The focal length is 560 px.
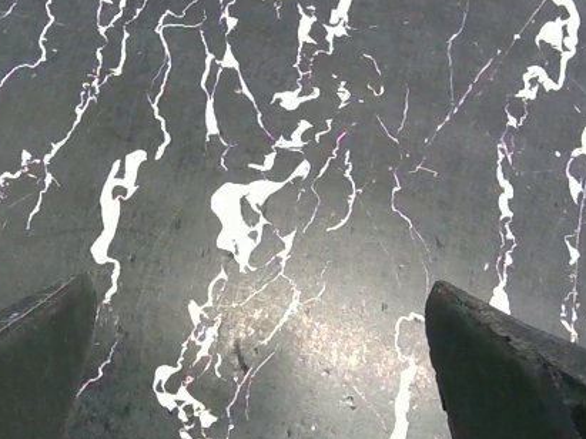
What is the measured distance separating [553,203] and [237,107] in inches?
6.35

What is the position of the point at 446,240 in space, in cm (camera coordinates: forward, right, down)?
(26.4, 7.1, 1.0)

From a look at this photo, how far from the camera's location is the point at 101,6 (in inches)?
10.04

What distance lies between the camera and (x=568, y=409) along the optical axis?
81mm

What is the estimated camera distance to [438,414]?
244 millimetres

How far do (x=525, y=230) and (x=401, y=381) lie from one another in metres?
0.096

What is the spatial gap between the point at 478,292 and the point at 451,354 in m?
0.140

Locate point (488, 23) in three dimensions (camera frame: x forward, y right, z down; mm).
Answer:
(297, 102, -103)

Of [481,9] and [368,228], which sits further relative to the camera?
[481,9]

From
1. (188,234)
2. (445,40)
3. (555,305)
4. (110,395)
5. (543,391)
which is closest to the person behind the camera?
(543,391)

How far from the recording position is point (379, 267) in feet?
0.833

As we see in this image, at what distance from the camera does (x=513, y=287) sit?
265mm

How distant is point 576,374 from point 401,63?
0.220 metres

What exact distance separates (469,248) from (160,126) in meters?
0.153

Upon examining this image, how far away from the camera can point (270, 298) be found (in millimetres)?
240

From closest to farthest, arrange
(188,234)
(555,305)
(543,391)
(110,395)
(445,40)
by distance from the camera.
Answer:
1. (543,391)
2. (110,395)
3. (188,234)
4. (555,305)
5. (445,40)

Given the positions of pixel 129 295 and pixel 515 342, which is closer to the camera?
pixel 515 342

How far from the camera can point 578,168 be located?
0.288 metres

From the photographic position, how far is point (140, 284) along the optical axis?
0.756ft

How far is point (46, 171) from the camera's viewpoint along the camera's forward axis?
0.233 metres

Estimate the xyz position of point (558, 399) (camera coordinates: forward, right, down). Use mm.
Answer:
(83, 39, 26)

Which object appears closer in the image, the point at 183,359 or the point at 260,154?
the point at 183,359
